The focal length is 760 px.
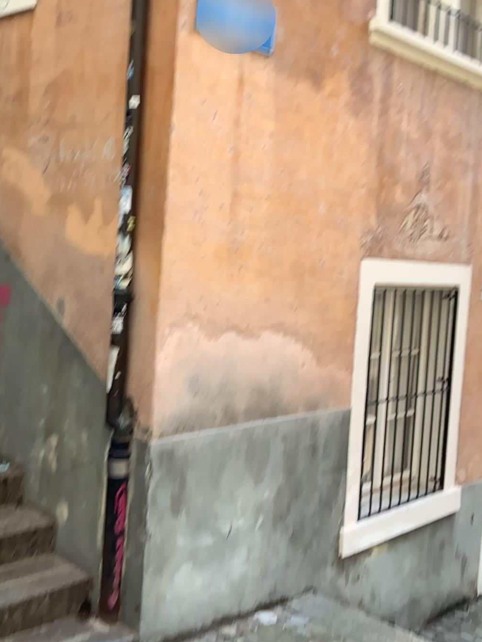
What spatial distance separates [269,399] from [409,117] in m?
1.98

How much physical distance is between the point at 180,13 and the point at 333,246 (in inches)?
60.2

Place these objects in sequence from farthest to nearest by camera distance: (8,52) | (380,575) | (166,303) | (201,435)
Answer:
(380,575), (8,52), (201,435), (166,303)

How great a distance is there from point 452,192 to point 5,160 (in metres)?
2.81

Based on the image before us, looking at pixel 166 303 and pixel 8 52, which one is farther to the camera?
pixel 8 52

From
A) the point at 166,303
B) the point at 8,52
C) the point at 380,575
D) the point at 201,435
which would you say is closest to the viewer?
the point at 166,303

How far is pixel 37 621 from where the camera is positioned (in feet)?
11.1

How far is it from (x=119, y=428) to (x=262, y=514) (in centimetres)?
99

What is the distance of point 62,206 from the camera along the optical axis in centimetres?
377

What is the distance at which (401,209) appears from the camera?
4.67m

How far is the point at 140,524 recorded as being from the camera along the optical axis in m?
3.41

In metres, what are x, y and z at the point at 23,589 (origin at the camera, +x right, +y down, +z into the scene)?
(-0.94, 1.15, 3.33)

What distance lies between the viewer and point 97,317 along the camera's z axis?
3595 mm

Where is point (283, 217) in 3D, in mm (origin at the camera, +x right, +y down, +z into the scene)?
(219, -530, 3871)

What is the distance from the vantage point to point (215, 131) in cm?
349

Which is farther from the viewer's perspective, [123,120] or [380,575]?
[380,575]

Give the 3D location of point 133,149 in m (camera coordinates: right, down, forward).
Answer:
(-0.49, -0.78, 3.43)

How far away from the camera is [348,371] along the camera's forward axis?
441cm

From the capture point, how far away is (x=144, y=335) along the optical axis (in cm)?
336

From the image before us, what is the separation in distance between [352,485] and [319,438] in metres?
0.48

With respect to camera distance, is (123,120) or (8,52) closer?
(123,120)

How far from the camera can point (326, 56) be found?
13.0 feet

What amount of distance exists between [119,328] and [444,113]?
262 cm
